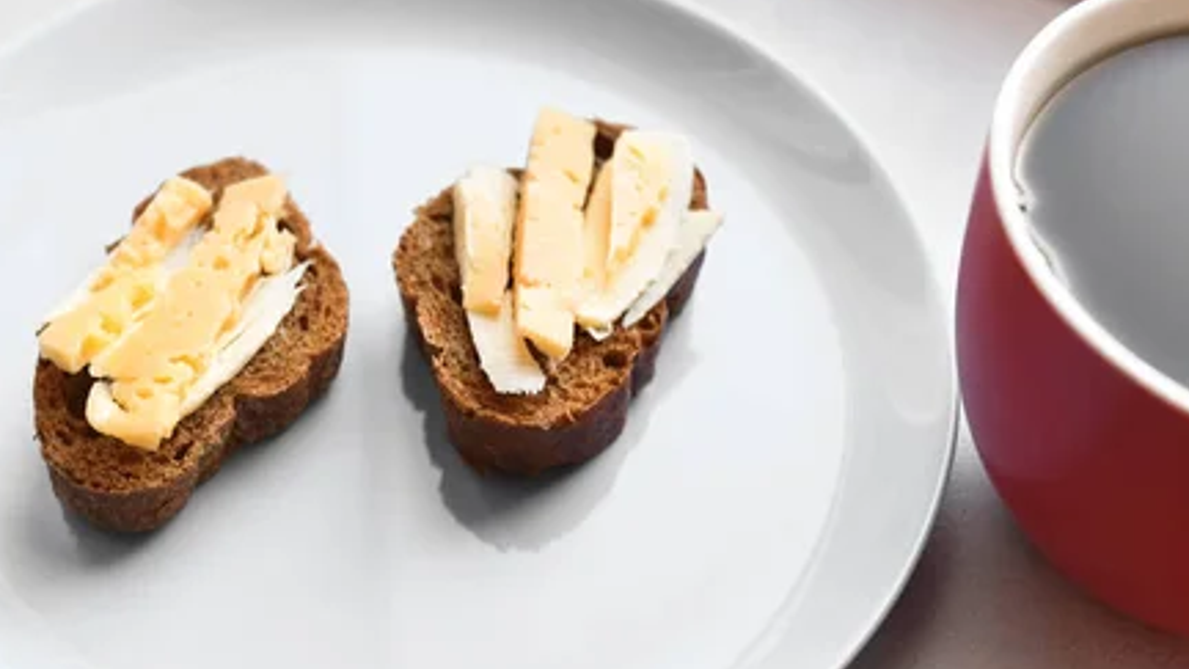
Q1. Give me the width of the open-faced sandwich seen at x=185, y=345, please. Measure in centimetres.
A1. approximately 4.7 centimetres

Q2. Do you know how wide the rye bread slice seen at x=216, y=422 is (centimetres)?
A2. approximately 4.8 centimetres

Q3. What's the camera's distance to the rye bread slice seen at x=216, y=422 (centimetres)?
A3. approximately 47.1 centimetres

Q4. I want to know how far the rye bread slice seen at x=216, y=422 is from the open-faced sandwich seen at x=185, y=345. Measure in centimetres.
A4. approximately 1.8 centimetres

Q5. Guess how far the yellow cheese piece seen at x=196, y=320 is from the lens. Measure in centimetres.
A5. approximately 48.4 centimetres

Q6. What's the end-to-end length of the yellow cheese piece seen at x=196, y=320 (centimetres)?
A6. approximately 5.8 centimetres

